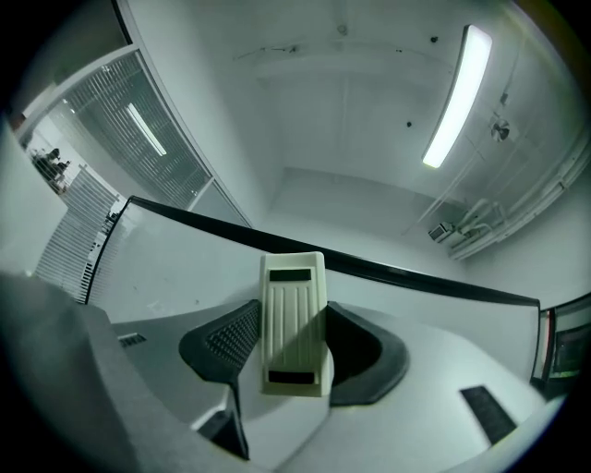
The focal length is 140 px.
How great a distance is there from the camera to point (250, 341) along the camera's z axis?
77 millimetres

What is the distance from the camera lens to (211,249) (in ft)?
0.502

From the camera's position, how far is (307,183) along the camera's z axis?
253.2cm

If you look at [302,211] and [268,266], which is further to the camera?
[302,211]

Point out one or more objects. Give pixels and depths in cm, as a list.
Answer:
- eraser (294,286): 9.6 cm

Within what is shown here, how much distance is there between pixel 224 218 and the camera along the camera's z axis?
5.115 feet

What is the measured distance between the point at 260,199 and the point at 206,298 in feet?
7.108

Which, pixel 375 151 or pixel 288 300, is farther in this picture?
pixel 375 151

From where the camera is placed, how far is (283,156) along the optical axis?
2.400 meters

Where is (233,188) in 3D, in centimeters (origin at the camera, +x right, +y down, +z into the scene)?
(-73.3, -53.3, 153.8)

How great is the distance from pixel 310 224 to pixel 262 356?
2.235 meters

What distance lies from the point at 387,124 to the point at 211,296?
2317 millimetres

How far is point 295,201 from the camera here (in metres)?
2.458

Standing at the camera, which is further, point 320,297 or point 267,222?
point 267,222

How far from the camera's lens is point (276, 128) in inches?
74.94

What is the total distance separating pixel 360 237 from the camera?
6.835 ft

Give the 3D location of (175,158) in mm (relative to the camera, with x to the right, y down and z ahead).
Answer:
(-928, -588, 810)

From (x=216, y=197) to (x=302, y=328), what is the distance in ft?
5.195
